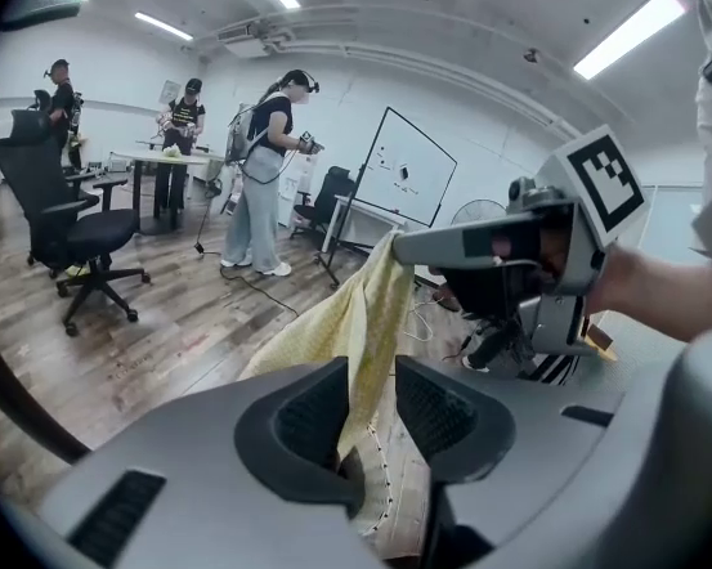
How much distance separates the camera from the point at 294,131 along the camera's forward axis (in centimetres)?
254.5

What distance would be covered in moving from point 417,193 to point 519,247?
219.3 centimetres

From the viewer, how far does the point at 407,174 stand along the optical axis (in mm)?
1766

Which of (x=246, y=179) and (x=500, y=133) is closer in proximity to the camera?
(x=246, y=179)

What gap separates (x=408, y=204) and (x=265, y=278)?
1.644m

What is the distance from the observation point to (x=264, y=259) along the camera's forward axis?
1.556 meters

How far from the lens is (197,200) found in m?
2.558

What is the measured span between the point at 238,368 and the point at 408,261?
3.494 feet

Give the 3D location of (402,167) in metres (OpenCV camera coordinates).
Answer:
(0.451, -1.159, 1.693)

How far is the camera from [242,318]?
1155mm

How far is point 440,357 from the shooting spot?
1478 mm

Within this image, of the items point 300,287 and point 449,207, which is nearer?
point 300,287

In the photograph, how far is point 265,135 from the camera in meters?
1.042

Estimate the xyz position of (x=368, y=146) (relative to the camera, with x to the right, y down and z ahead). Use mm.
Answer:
(158, -1980, 2377)

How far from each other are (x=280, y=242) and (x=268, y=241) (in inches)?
35.46

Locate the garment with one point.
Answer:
(346, 323)

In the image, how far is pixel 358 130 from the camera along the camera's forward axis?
233.1 centimetres

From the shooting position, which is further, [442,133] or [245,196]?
[442,133]
